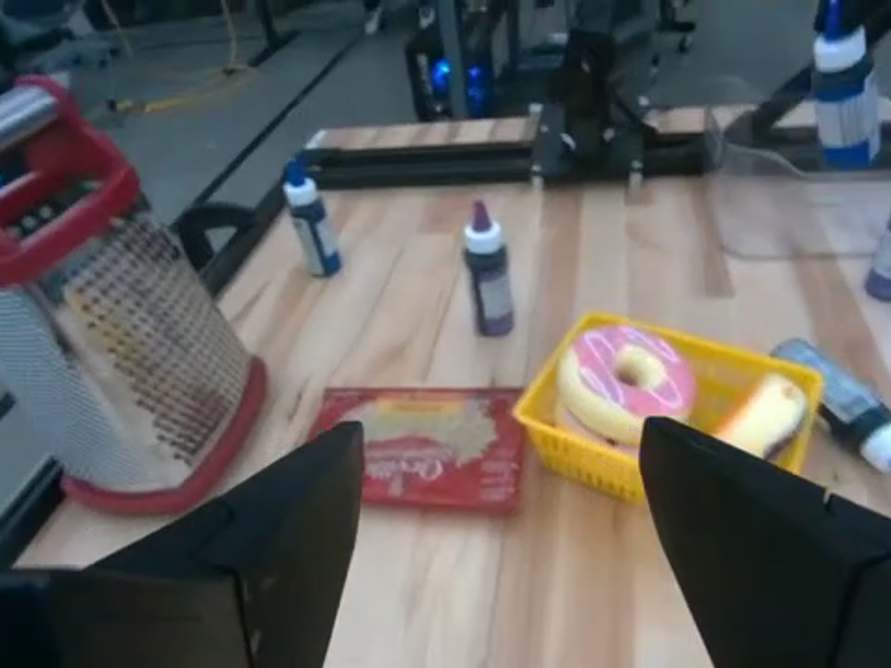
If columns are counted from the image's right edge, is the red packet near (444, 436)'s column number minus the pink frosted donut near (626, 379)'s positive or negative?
Positive.
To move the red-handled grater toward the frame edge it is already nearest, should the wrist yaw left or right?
Right.
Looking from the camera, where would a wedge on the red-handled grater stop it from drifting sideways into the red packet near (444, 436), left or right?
Right.
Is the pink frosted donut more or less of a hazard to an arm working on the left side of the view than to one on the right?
Less.
